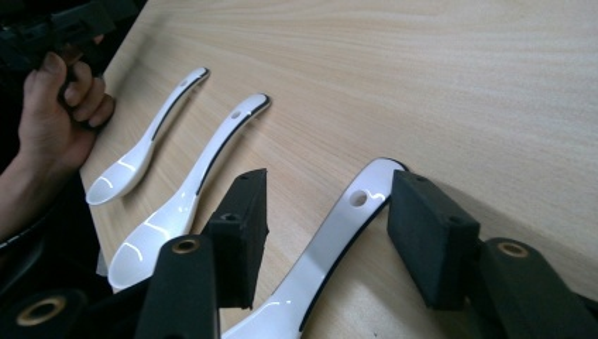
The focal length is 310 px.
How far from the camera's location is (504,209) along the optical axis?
0.297ft

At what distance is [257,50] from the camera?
20.9 centimetres

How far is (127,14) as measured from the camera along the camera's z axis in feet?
1.122

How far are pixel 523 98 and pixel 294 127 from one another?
96 mm

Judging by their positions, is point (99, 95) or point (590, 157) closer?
point (590, 157)

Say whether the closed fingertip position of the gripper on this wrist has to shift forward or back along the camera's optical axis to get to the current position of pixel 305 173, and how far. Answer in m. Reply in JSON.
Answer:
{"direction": "forward", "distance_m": 0.030}

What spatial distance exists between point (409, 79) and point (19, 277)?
42.0 cm

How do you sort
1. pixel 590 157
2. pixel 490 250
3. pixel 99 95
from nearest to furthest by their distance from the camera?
pixel 490 250, pixel 590 157, pixel 99 95

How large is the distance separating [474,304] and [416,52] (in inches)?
4.00

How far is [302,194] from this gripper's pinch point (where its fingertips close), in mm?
28

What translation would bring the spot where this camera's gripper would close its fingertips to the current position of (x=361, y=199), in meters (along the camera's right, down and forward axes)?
(0.015, 0.005, 0.005)

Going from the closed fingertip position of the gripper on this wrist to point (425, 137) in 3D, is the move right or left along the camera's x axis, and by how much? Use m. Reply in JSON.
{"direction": "right", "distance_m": 0.038}

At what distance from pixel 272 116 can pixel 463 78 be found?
9.6 cm

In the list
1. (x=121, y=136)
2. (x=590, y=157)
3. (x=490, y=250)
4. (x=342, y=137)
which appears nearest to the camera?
(x=490, y=250)

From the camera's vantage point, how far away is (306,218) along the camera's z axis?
133mm

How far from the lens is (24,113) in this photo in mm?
293

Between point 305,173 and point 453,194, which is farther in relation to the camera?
point 305,173

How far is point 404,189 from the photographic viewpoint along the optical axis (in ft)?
0.273

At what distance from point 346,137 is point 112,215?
21.6cm

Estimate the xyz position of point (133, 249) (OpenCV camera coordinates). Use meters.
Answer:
(-0.096, 0.046, 0.177)

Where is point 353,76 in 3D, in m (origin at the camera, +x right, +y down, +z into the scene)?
(0.026, -0.044, 0.146)

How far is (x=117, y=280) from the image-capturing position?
0.548ft

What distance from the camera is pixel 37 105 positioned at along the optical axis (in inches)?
11.18

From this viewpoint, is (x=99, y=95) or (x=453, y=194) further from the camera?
(x=99, y=95)

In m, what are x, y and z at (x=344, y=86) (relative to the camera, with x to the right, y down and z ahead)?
(0.022, -0.039, 0.147)

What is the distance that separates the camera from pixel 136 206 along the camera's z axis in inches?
9.15

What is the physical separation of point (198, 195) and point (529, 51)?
160 mm
